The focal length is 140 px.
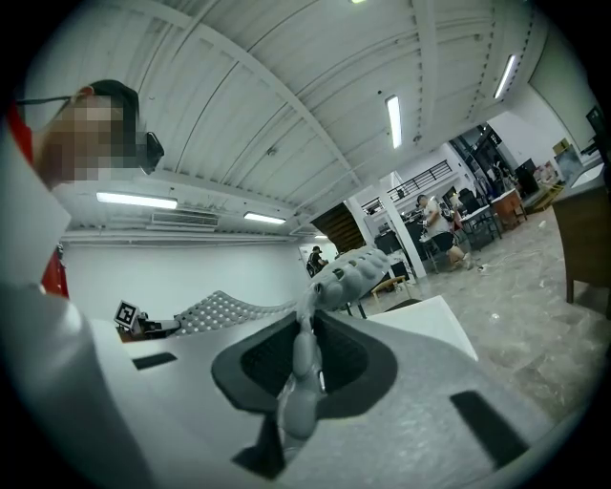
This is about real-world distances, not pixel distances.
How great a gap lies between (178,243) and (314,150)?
337.9 centimetres

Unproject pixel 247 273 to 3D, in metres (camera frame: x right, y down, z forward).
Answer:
(-1.645, 0.925, 3.772)

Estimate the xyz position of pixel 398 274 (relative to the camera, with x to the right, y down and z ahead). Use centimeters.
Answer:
(193.6, 72.7, 271.3)

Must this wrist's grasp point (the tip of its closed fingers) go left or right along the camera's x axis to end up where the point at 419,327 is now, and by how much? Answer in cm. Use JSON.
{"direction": "right", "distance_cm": 62.1}

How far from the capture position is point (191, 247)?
285.5 centimetres

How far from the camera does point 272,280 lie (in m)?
4.305

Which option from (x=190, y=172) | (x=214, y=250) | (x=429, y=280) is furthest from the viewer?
(x=214, y=250)

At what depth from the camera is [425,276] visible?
8.610 ft

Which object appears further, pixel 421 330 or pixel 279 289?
pixel 279 289

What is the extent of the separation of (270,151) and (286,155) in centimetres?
30.9

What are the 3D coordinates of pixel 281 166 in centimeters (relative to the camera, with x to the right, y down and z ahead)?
(-45.7, -129.7, 235.5)

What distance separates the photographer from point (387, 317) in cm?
89.2

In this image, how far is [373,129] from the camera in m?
2.088

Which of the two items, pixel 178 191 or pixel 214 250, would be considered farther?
pixel 214 250

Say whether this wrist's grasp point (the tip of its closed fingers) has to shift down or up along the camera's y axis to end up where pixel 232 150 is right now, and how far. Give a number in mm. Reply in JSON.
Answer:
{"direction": "up", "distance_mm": 1299}

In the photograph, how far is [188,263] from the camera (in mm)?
2679

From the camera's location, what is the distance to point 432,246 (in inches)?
111.66

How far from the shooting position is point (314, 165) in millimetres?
2629

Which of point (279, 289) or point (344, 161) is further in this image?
point (279, 289)

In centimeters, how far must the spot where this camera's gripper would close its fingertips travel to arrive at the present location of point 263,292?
420.8

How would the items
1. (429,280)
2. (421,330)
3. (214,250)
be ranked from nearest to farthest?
(421,330) < (429,280) < (214,250)

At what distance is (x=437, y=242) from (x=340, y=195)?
2.794 meters

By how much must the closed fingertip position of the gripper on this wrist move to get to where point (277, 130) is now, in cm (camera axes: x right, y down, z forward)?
(-39.6, -154.2, 154.9)

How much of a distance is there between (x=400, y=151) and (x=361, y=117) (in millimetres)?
1864

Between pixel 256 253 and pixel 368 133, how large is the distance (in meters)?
4.167

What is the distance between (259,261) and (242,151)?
3.176m

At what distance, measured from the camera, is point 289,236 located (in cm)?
517.9
